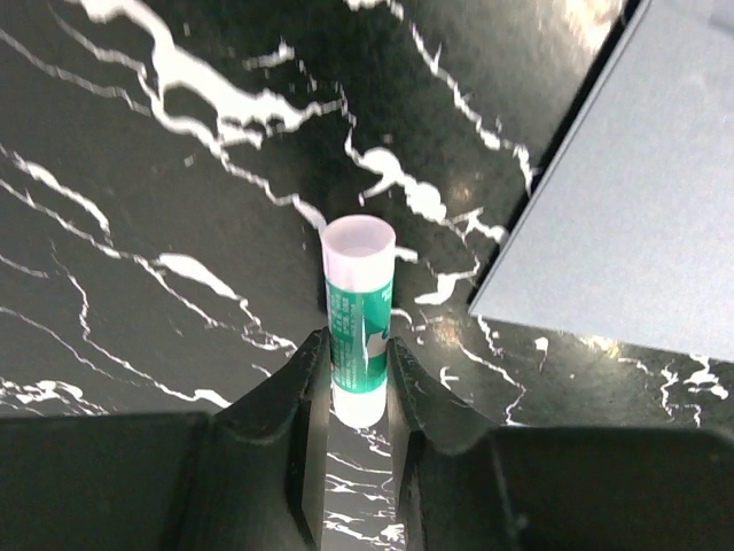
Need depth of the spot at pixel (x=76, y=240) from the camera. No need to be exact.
5 inches.

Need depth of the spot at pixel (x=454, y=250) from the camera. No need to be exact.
5 inches.

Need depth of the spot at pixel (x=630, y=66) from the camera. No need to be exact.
4 inches.

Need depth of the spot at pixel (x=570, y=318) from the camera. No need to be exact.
6 inches.

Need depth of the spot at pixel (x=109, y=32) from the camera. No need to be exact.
4 inches.

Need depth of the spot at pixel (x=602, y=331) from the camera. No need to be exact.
6 inches.

